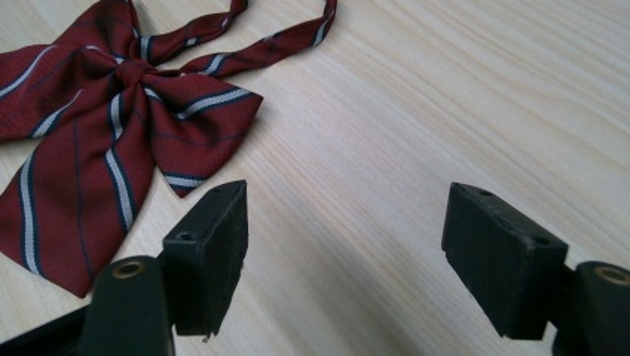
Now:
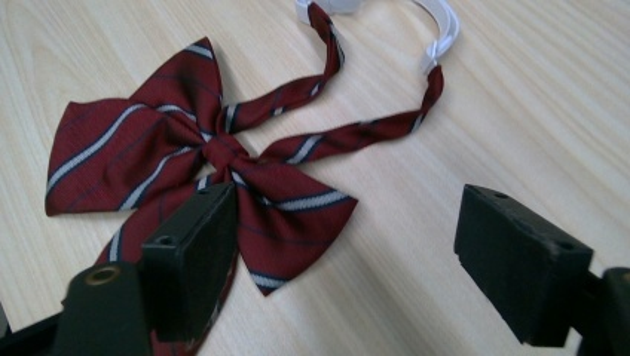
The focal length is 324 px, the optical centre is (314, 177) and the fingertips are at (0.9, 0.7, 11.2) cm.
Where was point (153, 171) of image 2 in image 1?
[70, 100]
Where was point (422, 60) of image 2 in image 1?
out of view
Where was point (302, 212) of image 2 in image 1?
[211, 109]
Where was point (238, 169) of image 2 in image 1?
[149, 83]
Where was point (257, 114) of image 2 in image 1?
[171, 44]
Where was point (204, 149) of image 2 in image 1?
[117, 71]
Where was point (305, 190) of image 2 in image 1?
[213, 90]
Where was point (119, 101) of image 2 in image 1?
[38, 46]
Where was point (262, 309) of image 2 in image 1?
[178, 211]
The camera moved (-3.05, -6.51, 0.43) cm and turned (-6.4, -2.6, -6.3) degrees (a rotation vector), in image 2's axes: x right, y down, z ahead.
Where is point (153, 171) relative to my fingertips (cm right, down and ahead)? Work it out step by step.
In image 1: (70, 100)
Lens distortion: small
Without the rotation = (70, 100) rotated by (6.4, 2.6, 6.3) degrees = (96, 38)
Parallax in y = 38 - 171 = -133 px
Pixels from centre = 38 - 177 = -139 px
Depth = (focal length * move down - pixels from centre * move ahead) / parallax = (324 * (-6.51) - (-139) * 0.43) / (-133) = (-2109.24 - (-59.77)) / (-133) = -2049.47 / (-133) = 15.4 cm
Right of the camera = (x - centre x) * depth / focal length = (153 - 314) * 15.4 / 324 = -7.7 cm
Down from the camera = (y - centre y) * depth / focal length = (171 - 177) * 15.4 / 324 = -0.3 cm
Offset = (right, down, depth) - fingertips = (-7.7, -0.3, 15.4) - (0.9, 0.7, 11.2) = (-8.6, -1.0, 4.2) cm
Would closing now pinch that exact spot? no
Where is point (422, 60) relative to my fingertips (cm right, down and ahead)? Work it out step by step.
In image 1: out of view, so can't triangulate
Estimated depth ~ 16.7 cm
Right of the camera = (x - centre x) * depth / focal length = (422 - 314) * 16.7 / 324 = 5.6 cm
Down from the camera = (y - centre y) * depth / focal length = (60 - 177) * 16.7 / 324 = -6.0 cm
Offset = (right, down, depth) - fingertips = (5.6, -6.0, 16.7) - (0.9, 0.7, 11.2) = (4.7, -6.7, 5.5) cm
Would closing now pinch that exact spot? no
